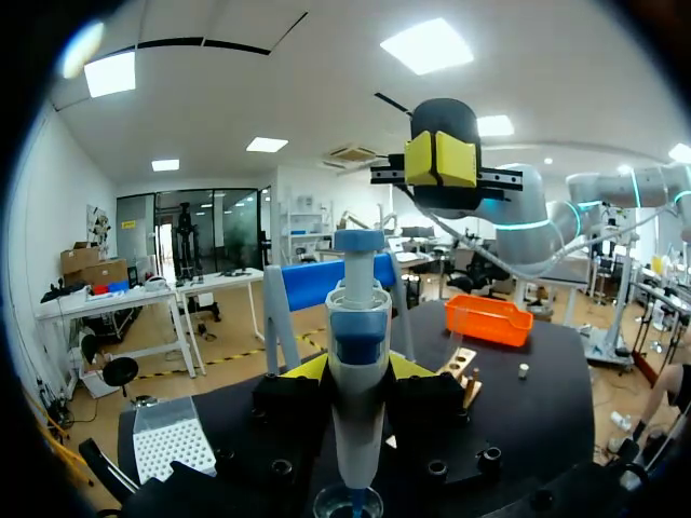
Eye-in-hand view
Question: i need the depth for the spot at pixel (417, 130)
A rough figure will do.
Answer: ~0.2 m

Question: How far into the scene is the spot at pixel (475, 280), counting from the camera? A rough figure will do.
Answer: ~2.3 m

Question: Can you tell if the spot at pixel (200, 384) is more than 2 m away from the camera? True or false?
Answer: false

